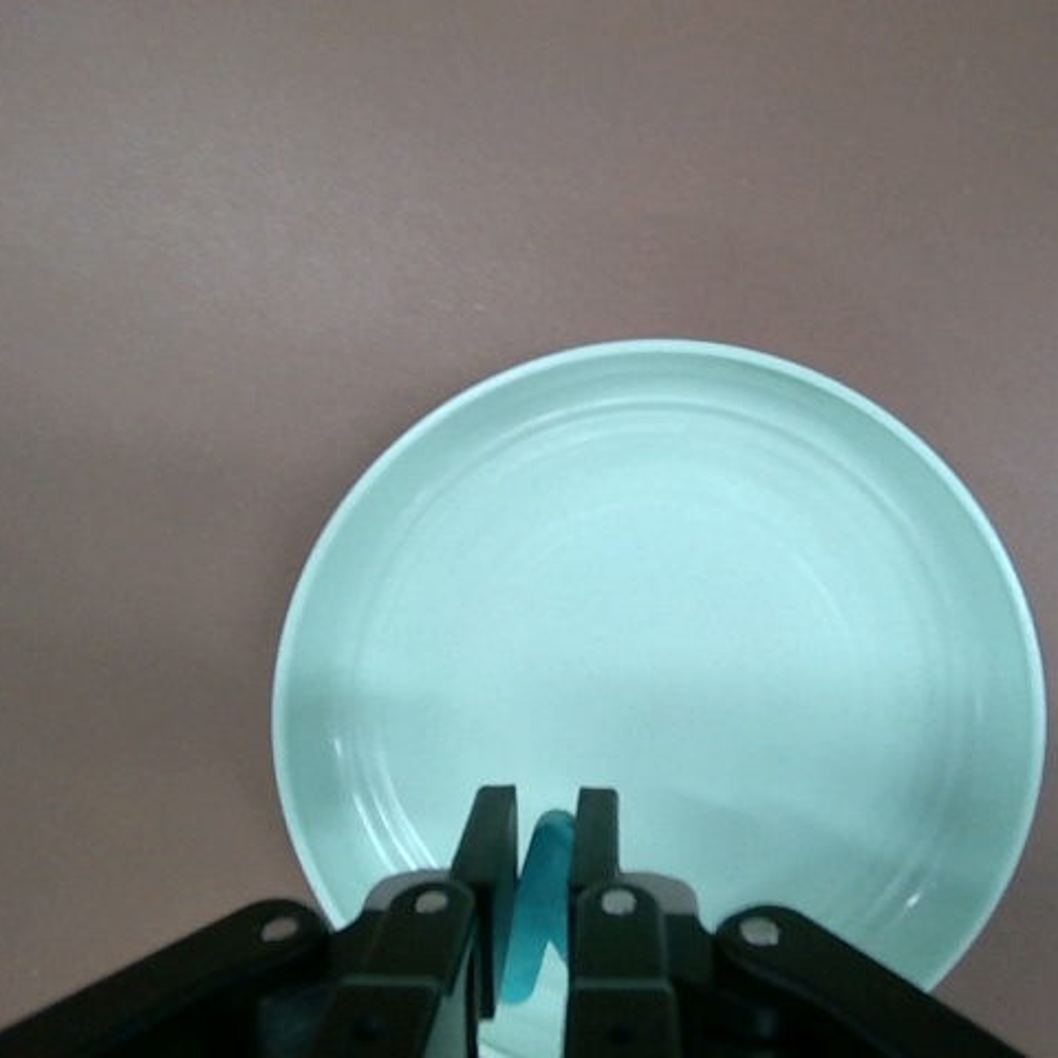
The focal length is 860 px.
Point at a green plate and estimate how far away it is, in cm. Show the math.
Pixel: (673, 574)
Edges: (292, 608), (1041, 689)
Size in the image = √((1041 − 292)² + (689 − 608)²) = 753 px
Actual size ≈ 19.2 cm
Depth = focal length × actual size / size in the image = 860 × 19.2 / 753 = 21.9 cm
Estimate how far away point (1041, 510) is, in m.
0.239
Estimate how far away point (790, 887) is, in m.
0.240
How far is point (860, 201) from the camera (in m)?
0.235
